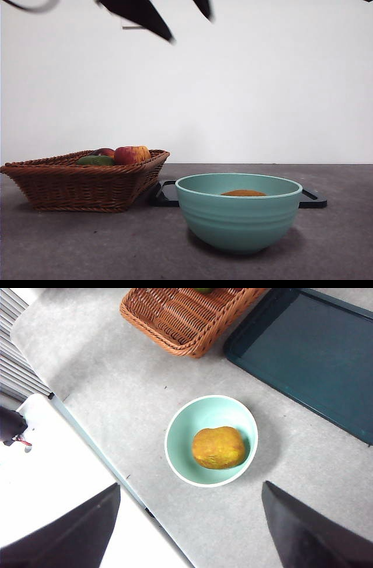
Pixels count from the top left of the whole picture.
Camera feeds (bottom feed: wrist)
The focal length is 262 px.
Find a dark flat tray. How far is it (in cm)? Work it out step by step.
Location: (309, 352)
Edge pixels: (294, 401), (351, 305)
Size in pixels = √((351 - 294)² + (401 - 305)²) = 112 px
Actual size ≈ 16.6 cm
Depth = focal length · actual size / size in pixels = 262 · 16.6 / 112 = 38.8 cm
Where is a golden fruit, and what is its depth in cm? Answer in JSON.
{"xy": [218, 447], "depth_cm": 32.9}
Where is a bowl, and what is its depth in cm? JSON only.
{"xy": [174, 433], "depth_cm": 34.9}
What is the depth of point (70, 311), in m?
0.60
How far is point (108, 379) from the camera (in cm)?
49.1
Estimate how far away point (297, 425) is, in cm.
35.1
